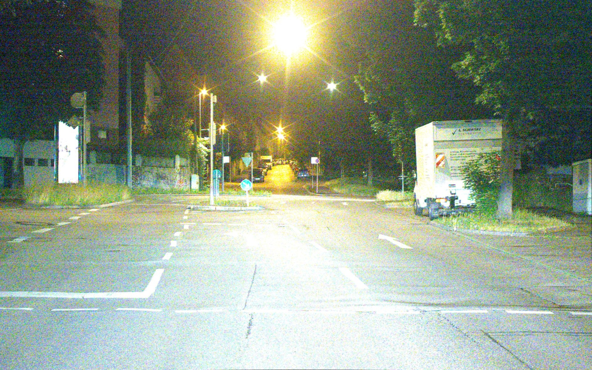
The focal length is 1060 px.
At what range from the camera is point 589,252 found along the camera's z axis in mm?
20037

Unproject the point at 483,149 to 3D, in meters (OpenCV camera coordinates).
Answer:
(5.63, -0.94, 31.52)

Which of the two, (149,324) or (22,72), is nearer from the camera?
(149,324)

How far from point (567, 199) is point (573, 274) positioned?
2206 cm

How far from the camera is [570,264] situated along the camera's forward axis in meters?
17.6

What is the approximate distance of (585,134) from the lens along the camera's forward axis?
56.7 metres

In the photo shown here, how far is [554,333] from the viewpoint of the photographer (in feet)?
33.3

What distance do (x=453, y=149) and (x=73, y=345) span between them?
2336 cm

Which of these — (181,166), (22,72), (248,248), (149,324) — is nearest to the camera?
(149,324)

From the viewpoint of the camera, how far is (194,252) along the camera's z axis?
63.5ft

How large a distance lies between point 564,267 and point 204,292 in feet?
21.9

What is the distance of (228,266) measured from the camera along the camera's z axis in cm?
1692

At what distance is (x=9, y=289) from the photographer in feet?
43.8

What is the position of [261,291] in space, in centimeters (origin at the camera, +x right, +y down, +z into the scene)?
(-42, 140, 1346)

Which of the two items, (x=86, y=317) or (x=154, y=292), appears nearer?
(x=86, y=317)

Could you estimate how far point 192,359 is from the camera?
8633 millimetres

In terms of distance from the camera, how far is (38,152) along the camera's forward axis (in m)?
63.0

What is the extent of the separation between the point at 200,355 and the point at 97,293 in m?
4.55

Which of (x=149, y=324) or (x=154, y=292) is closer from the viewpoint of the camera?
(x=149, y=324)

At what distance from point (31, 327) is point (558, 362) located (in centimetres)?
500

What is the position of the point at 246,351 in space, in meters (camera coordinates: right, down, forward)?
(-0.41, 1.43, 8.97)

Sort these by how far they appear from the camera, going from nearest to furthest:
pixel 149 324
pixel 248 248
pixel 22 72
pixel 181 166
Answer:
1. pixel 149 324
2. pixel 248 248
3. pixel 22 72
4. pixel 181 166

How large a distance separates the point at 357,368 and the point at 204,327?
265cm
